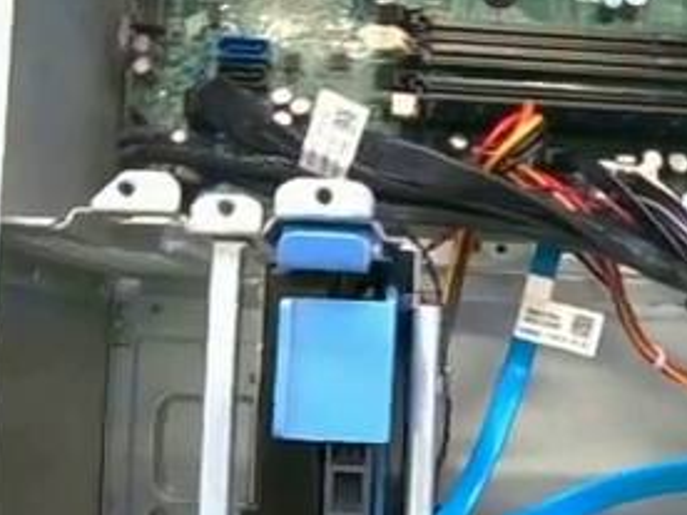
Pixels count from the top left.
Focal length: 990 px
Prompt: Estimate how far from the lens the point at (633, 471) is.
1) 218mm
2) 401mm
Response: 1) 218mm

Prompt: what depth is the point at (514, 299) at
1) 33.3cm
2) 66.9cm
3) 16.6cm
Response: 1) 33.3cm

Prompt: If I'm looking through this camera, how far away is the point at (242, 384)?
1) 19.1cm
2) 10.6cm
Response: 1) 19.1cm

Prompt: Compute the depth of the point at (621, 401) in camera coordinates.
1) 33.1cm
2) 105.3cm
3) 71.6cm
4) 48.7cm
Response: 1) 33.1cm

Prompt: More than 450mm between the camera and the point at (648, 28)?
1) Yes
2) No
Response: 2) No

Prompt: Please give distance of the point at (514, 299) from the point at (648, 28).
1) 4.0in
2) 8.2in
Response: 1) 4.0in

